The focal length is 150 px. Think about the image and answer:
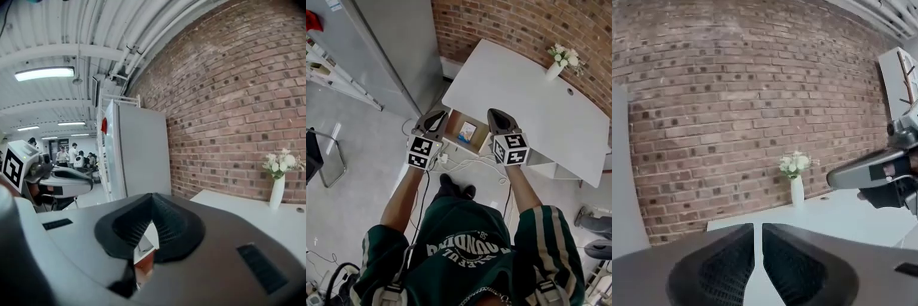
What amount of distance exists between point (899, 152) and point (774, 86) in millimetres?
898

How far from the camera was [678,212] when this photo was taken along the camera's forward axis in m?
0.740

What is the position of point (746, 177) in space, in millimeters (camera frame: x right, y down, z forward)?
(-108, 144, 869)

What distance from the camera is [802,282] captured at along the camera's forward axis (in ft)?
0.214

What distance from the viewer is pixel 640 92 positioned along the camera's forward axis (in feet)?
2.180

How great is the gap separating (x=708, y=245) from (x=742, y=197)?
2.705ft

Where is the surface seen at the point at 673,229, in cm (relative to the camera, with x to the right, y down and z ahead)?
(-52.0, 44.1, 72.7)

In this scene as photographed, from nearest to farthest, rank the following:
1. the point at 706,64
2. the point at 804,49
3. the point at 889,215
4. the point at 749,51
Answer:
the point at 889,215 < the point at 706,64 < the point at 749,51 < the point at 804,49

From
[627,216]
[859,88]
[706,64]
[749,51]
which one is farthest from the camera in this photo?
[859,88]

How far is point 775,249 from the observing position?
0.089 m

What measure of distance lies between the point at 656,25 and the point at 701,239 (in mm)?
1252

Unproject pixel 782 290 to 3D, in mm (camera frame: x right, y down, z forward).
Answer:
(12, 93, 81)

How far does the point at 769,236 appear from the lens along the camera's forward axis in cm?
9.5

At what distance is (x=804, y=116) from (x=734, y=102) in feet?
1.564

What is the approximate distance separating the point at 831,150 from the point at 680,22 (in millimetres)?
1388

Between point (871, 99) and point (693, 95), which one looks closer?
point (693, 95)

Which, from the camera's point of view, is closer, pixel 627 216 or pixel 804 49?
pixel 627 216

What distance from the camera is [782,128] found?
94.4 centimetres

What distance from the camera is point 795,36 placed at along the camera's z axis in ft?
3.263

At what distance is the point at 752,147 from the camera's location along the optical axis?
0.879m

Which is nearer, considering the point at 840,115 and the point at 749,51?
the point at 749,51

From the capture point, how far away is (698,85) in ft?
2.538

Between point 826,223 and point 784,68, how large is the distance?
980 millimetres
